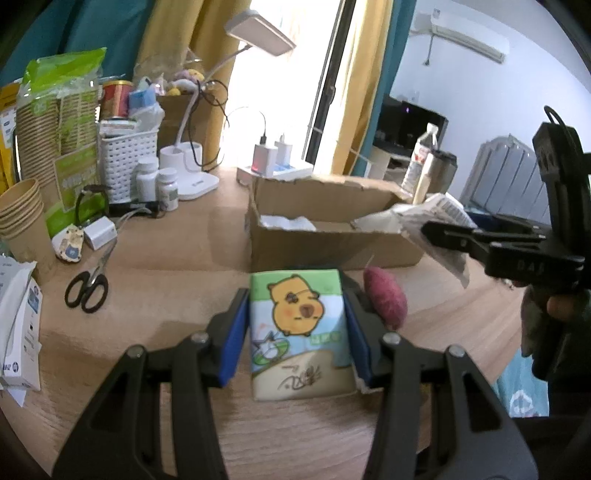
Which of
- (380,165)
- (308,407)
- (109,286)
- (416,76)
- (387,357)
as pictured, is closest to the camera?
(387,357)

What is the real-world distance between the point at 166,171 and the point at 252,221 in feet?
0.548

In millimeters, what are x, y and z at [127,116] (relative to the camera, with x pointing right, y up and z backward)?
(-255, 188, -239)

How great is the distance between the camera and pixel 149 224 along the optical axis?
0.903 feet

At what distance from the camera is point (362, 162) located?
123.7 cm

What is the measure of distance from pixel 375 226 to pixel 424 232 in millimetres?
190

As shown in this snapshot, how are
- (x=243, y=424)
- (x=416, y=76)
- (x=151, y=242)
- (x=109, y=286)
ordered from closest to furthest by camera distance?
(x=243, y=424), (x=109, y=286), (x=151, y=242), (x=416, y=76)

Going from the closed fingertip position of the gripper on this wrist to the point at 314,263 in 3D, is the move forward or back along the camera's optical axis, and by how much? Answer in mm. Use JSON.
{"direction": "forward", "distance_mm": 128}

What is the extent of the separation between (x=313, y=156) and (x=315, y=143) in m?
0.091

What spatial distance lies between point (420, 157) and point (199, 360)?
66.6cm

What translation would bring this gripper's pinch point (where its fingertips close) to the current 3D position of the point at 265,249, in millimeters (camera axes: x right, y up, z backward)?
(-28, 24, -97)

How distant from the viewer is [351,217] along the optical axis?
0.379 meters

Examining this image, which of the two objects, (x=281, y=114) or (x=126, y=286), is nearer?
(x=126, y=286)

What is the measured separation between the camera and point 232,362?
0.077m

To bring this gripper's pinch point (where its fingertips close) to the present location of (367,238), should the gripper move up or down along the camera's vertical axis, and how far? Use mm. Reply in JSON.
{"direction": "up", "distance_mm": 36}

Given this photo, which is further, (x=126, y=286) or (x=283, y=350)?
(x=126, y=286)

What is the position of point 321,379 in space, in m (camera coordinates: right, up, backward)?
(0.012, -0.059, -0.082)

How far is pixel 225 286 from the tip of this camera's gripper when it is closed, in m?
0.122

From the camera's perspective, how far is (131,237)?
9.66 inches

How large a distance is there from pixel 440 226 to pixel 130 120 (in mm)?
407

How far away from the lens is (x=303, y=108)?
127.7cm

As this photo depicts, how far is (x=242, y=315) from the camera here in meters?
0.098

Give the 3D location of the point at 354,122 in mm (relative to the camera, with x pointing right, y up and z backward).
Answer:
(299, 575, -990)

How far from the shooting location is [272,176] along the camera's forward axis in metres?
0.442

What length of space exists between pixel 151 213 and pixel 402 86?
2.352 metres

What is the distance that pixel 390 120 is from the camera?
1576 millimetres
